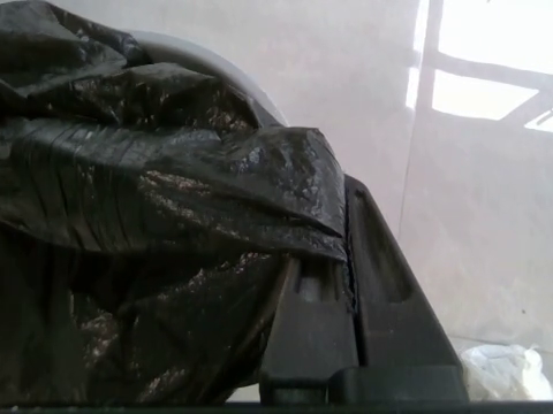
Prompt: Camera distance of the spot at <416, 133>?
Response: I'd say 0.494 m.

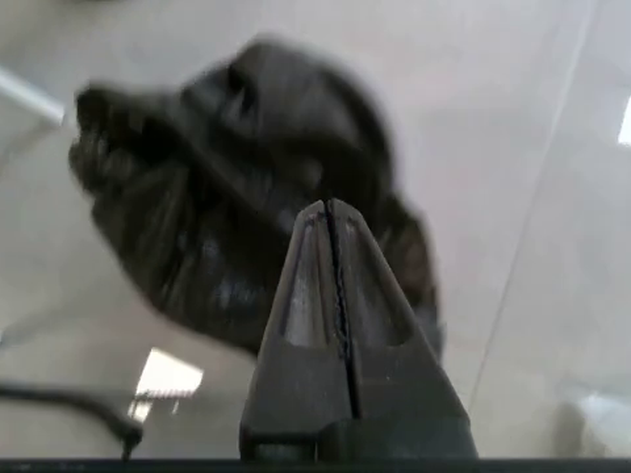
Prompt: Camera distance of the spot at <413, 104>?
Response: I'd say 0.576 m.

